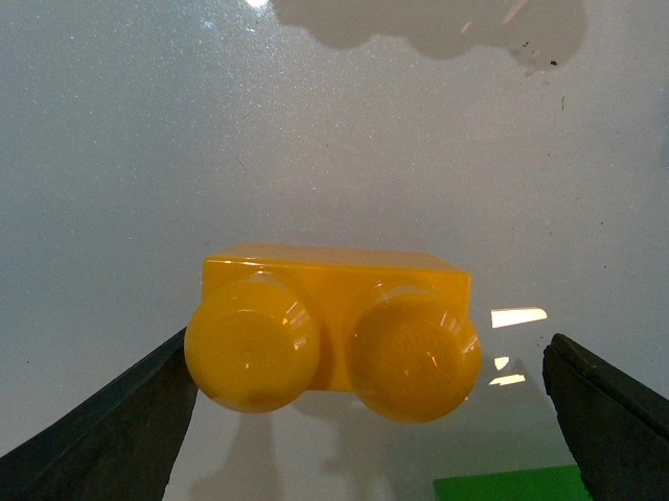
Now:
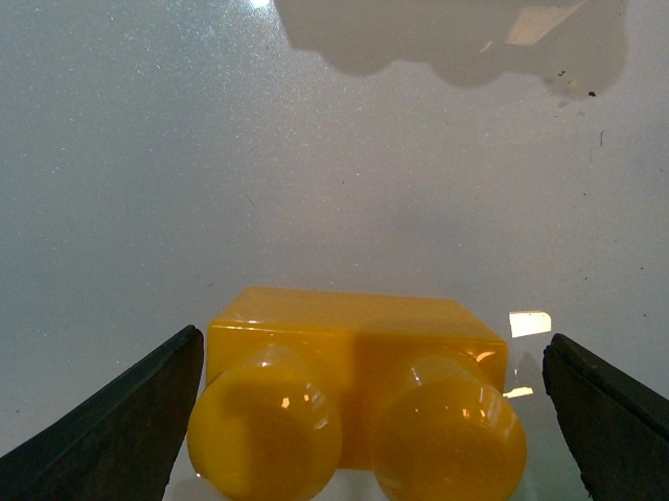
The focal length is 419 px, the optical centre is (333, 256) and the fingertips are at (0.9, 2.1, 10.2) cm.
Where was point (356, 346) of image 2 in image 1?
[334, 277]
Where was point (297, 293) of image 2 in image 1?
[287, 247]
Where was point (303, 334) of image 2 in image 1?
[288, 267]
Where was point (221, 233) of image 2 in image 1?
[215, 195]
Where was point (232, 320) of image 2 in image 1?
[225, 256]
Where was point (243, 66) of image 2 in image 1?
[234, 41]
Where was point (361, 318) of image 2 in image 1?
[341, 258]
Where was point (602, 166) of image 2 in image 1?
[565, 129]
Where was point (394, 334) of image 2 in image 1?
[368, 267]
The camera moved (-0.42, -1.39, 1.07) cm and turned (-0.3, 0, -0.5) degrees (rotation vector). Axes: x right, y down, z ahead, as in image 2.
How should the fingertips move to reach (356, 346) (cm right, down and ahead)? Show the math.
Match in image 1: (334, 277)
Lens distortion: small
Corrected for the turn = (334, 277) rotated by (0.3, 0, 0.5) degrees = (334, 275)
Shift in y = 275 − 346 = -71 px
Pixels from centre = 275 − 256 = 19 px
Depth = (focal length × move down − pixels from centre × move ahead) / shift = (419 × (-1.39) − 19 × 1.07) / (-71) = (-582.41 − 20.33) / (-71) = -602.74 / (-71) = 8.5 cm
Right of the camera = (x − centre x) × depth / focal length = (356 − 333) × 8.5 / 419 = 0.5 cm
Down from the camera = (y − centre y) × depth / focal length = (346 − 256) × 8.5 / 419 = 1.8 cm
Offset = (right, down, depth) − fingertips = (0.5, 1.8, 8.5) − (0.9, 2.1, 10.2) = (-0.4, -0.3, -1.7) cm
Would the fingertips close on that exact spot? maybe
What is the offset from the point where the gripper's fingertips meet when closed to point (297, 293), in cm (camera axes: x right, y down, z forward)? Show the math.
Match in image 1: (287, 247)
Lens distortion: small
Corrected for the turn = (287, 247) rotated by (0.3, 0, 0.5) degrees = (287, 244)
Shift in y = 244 − 293 = -49 px
Pixels from centre = 244 − 256 = -12 px
Depth = (focal length × move down − pixels from centre × move ahead) / shift = (419 × (-1.39) − (-12) × 1.07) / (-49) = (-582.41 − (-12.84)) / (-49) = -569.57 / (-49) = 11.6 cm
Right of the camera = (x − centre x) × depth / focal length = (297 − 333) × 11.6 / 419 = -1.0 cm
Down from the camera = (y − centre y) × depth / focal length = (293 − 256) × 11.6 / 419 = 1.0 cm
Offset = (right, down, depth) − fingertips = (-1.0, 1.0, 11.6) − (0.9, 2.1, 10.2) = (-1.9, -1.1, 1.4) cm
Would the fingertips close on that exact spot? no
